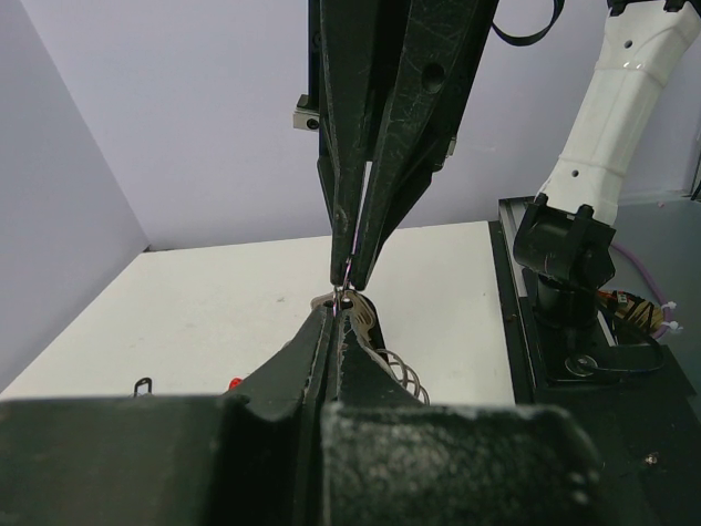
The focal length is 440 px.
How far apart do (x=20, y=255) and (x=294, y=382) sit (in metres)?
0.776

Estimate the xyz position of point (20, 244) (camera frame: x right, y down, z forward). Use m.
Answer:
(-0.517, -0.030, 0.672)

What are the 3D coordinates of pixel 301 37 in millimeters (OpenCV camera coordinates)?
(-75, -346, 666)

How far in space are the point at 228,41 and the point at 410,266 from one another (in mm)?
457

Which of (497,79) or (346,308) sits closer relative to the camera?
(346,308)

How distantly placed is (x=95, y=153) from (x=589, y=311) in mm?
871

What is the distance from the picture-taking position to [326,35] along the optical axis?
5.87 inches

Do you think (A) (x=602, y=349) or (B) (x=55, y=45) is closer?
(A) (x=602, y=349)

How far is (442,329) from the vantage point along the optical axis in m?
0.543

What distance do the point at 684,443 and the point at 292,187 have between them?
2.187ft

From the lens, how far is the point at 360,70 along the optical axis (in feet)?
0.495

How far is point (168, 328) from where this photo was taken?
664mm

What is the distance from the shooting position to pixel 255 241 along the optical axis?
2.962 ft

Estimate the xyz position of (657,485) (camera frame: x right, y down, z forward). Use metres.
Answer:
(0.246, 0.179, 0.345)

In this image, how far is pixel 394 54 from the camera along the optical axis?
0.155 metres

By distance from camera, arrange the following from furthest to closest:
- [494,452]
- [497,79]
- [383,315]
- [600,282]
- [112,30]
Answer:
1. [112,30]
2. [497,79]
3. [383,315]
4. [600,282]
5. [494,452]

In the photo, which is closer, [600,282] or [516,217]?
[600,282]

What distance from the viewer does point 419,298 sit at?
60.1 cm

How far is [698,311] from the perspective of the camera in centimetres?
48.3

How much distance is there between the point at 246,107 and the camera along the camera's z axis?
2.444 ft

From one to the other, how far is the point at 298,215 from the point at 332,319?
0.734 metres

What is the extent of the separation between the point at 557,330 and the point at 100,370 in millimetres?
609

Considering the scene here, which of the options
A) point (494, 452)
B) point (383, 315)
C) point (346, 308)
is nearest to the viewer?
point (494, 452)
